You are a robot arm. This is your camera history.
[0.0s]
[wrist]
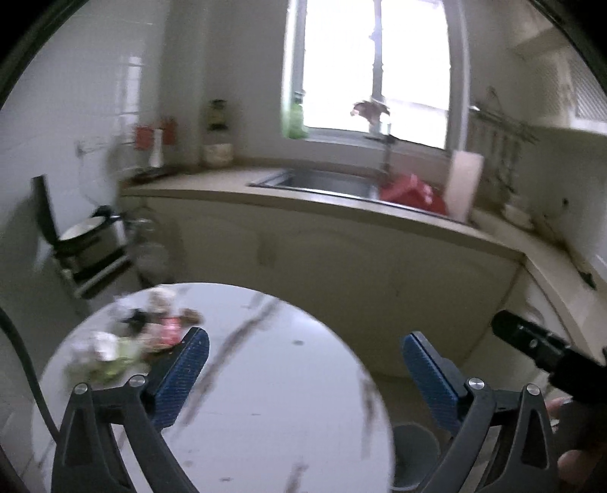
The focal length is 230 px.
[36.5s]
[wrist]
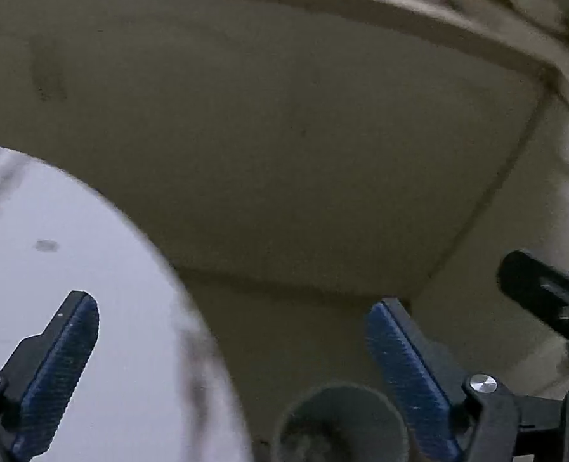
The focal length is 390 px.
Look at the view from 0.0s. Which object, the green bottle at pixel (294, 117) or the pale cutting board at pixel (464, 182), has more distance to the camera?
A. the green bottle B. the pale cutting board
A. the green bottle
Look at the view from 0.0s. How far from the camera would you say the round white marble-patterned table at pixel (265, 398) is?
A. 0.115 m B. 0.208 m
B. 0.208 m
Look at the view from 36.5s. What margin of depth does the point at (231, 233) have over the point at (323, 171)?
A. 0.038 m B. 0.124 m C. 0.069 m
B. 0.124 m
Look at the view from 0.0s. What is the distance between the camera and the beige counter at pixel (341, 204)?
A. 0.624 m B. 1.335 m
A. 0.624 m
